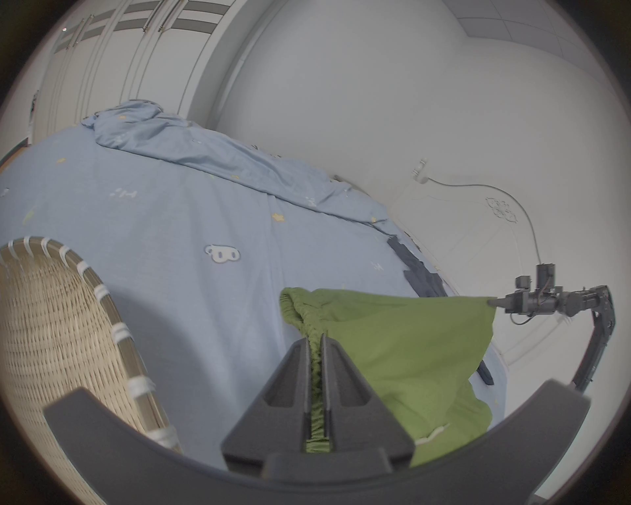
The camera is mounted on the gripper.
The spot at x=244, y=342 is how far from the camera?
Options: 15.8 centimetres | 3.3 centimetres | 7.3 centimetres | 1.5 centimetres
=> 15.8 centimetres
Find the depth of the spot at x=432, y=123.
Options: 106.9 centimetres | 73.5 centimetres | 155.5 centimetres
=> 106.9 centimetres
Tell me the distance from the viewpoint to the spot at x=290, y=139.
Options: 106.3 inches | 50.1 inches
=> 50.1 inches
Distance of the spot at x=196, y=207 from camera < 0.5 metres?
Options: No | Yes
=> Yes
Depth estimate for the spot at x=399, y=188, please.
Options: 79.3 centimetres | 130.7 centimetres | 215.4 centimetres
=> 130.7 centimetres
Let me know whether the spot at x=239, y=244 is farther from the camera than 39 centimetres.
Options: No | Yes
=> No
